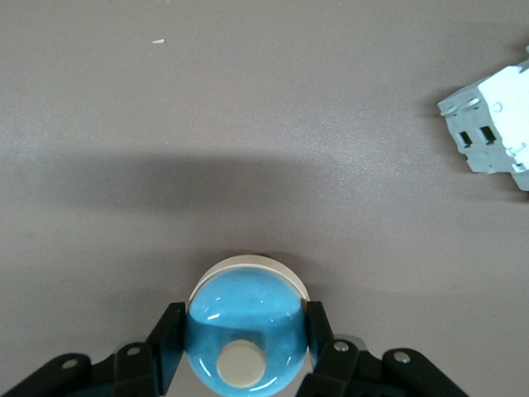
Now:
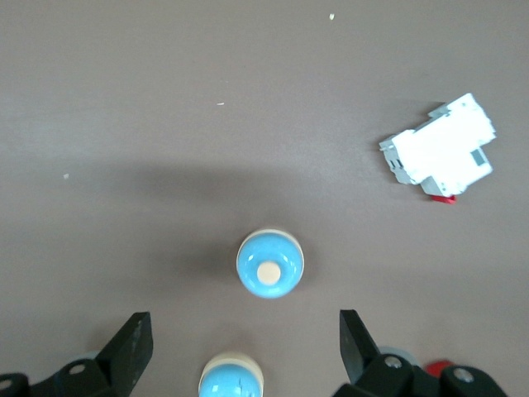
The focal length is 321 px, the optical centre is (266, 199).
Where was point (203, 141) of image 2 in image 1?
[132, 107]
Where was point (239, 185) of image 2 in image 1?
[195, 183]
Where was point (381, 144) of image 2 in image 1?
[442, 104]
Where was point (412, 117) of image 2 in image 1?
[498, 54]
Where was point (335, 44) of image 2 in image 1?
out of view
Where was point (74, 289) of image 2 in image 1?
out of view
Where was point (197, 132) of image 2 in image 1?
[120, 93]
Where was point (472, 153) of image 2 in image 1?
out of view
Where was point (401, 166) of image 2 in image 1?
[489, 140]
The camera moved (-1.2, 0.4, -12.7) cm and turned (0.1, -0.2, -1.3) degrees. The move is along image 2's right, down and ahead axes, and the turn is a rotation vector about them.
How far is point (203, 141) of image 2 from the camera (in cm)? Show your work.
In image 1: (132, 107)
Lens distortion: small
Corrected for the turn = (132, 107) rotated by (-0.1, 0.2, 1.3) degrees = (135, 105)
Disparity in x = 135 - 203 = -68 px
Pixels from centre = 135 - 266 = -131 px
Depth = (focal length × move right - pixels from centre × move ahead) / disparity = (321 × (-1.2) - (-131) × (-12.7)) / (-68) = (-385.2 - 1663.7) / (-68) = -2048.9 / (-68) = 30.1 cm
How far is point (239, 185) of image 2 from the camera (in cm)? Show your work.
In image 1: (195, 183)
Lens distortion: small
Corrected for the turn = (195, 183) rotated by (-0.1, 0.2, 1.3) degrees = (197, 182)
Disparity in x = 197 - 239 = -42 px
Pixels from centre = 197 - 266 = -69 px
Depth = (focal length × move right - pixels from centre × move ahead) / disparity = (321 × (-1.2) - (-69) × (-12.7)) / (-42) = (-385.2 - 876.3) / (-42) = -1261.5 / (-42) = 30.0 cm
